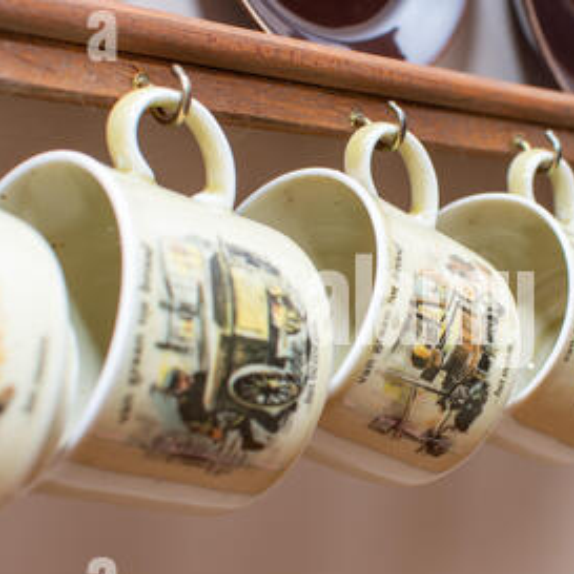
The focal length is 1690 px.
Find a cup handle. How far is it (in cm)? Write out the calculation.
Pixel: (194, 123)
Edge pixels: (112, 110), (234, 177)
Apparent size = sqrt((234 - 112)**2 + (177 - 110)**2) = 139 px
Real size ~ 3.8 cm
Depth = focal length * real size / apparent size = 1690 * 3.8 / 139 = 46.2 cm
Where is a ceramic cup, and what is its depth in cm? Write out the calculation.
Pixel: (177, 322)
Edge pixels: (114, 108), (232, 507)
Apparent size = sqrt((232 - 114)**2 + (507 - 108)**2) = 416 px
Real size ~ 10.6 cm
Depth = focal length * real size / apparent size = 1690 * 10.6 / 416 = 43.1 cm
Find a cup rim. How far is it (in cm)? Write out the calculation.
Pixel: (125, 276)
Edge pixels: (76, 152), (89, 429)
Apparent size = sqrt((89 - 76)**2 + (429 - 152)**2) = 277 px
Real size ~ 6.6 cm
Depth = focal length * real size / apparent size = 1690 * 6.6 / 277 = 40.3 cm
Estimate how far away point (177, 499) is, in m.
0.440
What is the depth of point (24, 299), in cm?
38.5
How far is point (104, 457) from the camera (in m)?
0.412
